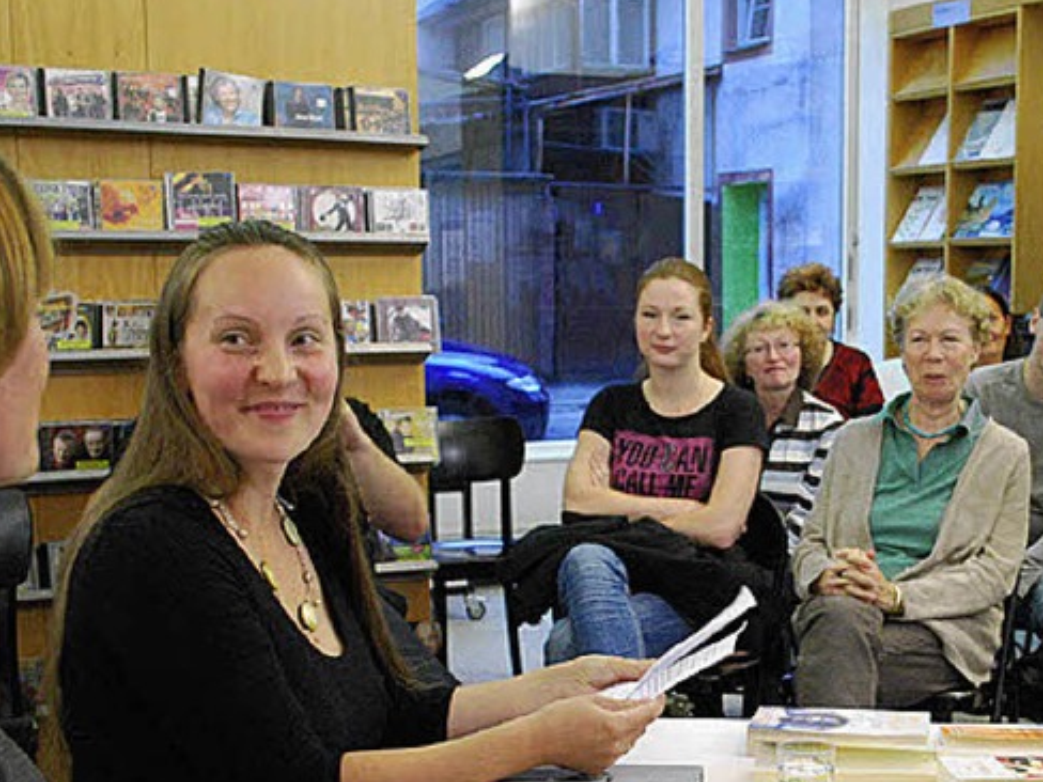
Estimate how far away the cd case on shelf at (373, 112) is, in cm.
535.5
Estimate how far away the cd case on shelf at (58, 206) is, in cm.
492.2
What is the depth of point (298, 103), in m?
5.223
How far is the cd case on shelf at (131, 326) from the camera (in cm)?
505.5
